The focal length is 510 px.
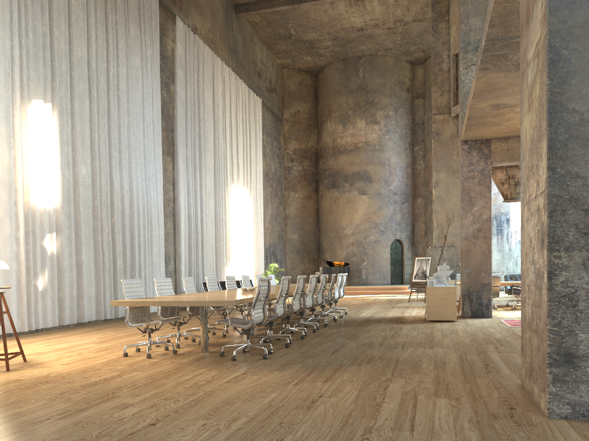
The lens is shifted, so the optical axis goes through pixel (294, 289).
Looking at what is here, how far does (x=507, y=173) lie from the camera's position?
742 inches

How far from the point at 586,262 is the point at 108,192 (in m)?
10.5

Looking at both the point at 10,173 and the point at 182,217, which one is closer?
the point at 10,173

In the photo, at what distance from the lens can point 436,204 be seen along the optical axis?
17791mm

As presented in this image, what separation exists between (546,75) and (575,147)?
0.55m

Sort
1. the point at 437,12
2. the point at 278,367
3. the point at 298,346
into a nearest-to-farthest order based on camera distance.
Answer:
the point at 278,367, the point at 298,346, the point at 437,12

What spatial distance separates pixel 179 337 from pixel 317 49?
66.7 ft

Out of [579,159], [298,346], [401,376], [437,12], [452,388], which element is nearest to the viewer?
[579,159]

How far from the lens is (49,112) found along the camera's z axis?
9833 millimetres

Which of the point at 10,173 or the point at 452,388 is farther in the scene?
the point at 10,173

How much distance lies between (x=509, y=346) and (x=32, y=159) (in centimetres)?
883

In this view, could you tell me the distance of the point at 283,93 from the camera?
1024 inches

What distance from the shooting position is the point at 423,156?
25949 mm

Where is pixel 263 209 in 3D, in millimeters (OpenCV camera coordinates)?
(-1393, -3602, 22879)

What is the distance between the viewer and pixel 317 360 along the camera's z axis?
610 cm

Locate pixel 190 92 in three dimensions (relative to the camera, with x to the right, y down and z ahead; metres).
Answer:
(-3.21, -6.09, 15.63)

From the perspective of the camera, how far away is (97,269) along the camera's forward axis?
11225 millimetres

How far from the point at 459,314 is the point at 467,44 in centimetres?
597

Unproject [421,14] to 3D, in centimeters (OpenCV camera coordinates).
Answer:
(521, -1128, 2077)

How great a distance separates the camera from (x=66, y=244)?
1031 cm

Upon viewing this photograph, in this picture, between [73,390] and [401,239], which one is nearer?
[73,390]

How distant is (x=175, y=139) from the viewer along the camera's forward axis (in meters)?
14.9

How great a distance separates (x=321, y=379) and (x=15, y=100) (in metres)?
7.90
